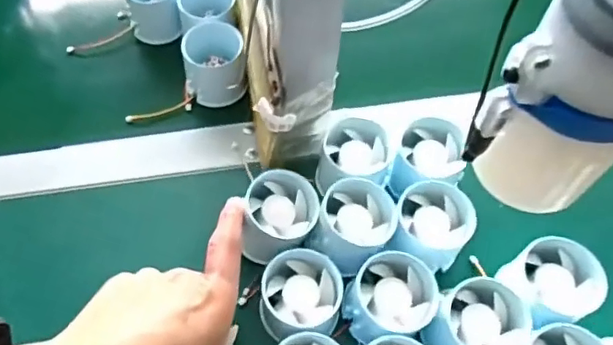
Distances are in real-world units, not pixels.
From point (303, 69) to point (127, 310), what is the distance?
0.620ft

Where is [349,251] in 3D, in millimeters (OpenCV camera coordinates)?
(27, 53, 392)

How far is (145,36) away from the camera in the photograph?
0.54m

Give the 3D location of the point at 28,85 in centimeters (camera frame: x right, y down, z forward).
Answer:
(-45.8, -14.3, 89.8)

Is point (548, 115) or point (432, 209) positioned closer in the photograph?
point (548, 115)

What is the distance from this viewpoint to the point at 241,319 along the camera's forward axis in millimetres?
415

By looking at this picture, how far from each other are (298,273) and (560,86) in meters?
0.23

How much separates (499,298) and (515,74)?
0.20 meters

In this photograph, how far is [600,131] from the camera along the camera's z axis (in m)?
0.23

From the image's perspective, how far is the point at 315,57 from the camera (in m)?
0.38

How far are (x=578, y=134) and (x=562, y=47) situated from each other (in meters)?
0.04

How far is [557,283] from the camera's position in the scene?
1.300 feet

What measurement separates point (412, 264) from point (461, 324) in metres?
0.05

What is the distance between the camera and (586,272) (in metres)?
0.40

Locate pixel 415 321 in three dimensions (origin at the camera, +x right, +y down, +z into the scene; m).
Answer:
(0.068, 0.095, 0.377)

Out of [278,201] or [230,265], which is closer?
[230,265]

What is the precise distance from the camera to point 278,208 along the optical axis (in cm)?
40.5

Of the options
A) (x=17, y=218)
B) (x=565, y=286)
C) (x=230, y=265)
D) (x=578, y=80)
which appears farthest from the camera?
(x=17, y=218)

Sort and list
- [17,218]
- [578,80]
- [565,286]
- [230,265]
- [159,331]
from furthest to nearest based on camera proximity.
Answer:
[17,218]
[565,286]
[230,265]
[159,331]
[578,80]

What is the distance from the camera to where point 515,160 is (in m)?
0.27

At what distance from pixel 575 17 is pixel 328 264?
22.4 cm

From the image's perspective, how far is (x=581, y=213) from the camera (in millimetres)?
494

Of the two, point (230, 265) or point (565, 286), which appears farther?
point (565, 286)
